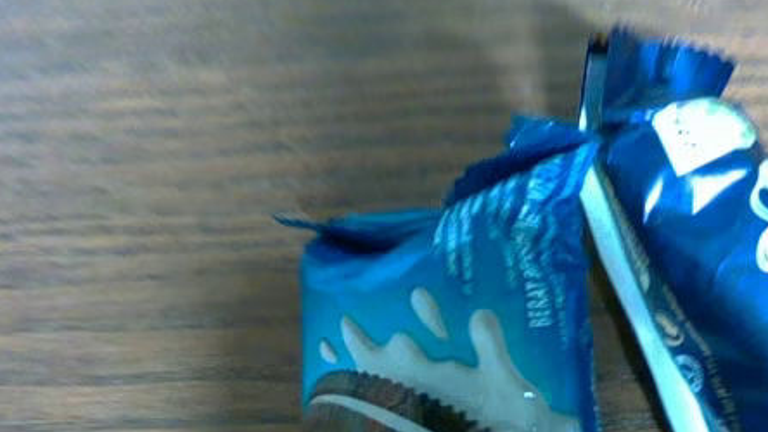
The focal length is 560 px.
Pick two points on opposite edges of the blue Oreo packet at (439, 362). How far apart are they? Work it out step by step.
True size ≈ 4.0 cm
Endpoints: (303, 366), (592, 359)
Size in pixels = √((592 − 303)² + (366 − 359)²) = 289 px
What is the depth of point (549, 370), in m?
0.068
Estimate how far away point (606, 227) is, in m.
0.099
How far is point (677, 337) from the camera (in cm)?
9.6
